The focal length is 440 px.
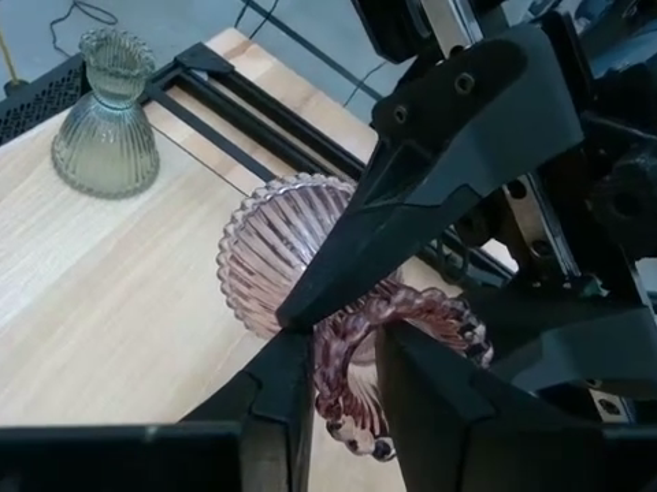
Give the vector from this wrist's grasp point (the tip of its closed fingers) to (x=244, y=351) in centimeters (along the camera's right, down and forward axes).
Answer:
(-5.6, 4.6, 16.2)

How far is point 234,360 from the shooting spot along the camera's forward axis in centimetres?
26.6

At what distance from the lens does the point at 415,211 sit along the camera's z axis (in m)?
0.10

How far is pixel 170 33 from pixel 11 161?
1.79 meters

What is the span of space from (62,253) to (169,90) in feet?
1.21

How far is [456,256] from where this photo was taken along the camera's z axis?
610 millimetres

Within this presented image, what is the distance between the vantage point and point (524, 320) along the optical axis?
0.13 metres

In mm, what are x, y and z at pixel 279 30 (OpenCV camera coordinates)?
(-237, -1041, 2130)

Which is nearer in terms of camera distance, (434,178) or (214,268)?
(434,178)

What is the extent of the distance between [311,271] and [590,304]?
80 millimetres

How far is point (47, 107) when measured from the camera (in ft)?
2.72

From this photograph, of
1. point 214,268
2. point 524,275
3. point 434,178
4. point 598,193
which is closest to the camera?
point 434,178

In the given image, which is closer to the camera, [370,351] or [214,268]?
[370,351]

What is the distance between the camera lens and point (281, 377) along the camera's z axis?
0.234ft

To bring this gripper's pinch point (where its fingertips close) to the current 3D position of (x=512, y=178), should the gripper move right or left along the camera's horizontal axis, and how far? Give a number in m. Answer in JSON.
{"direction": "right", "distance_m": 0.039}

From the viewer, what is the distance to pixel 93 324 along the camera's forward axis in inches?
9.35

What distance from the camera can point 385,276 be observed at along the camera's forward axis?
0.10 meters

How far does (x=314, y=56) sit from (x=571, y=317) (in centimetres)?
223.6

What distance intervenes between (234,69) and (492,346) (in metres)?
0.59

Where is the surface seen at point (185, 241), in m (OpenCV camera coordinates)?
(-0.095, -0.003, 0.290)

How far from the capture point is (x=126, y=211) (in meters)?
0.28

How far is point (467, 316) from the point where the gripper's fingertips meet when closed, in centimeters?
3.0

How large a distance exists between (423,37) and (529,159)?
0.209ft

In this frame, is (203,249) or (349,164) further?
(349,164)

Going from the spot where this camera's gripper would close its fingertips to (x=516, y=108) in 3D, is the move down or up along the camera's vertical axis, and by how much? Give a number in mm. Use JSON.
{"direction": "up", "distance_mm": 51}

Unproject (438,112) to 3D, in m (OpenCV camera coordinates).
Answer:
(0.030, -0.037, 0.125)

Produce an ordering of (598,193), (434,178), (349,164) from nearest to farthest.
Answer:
(434,178) → (598,193) → (349,164)
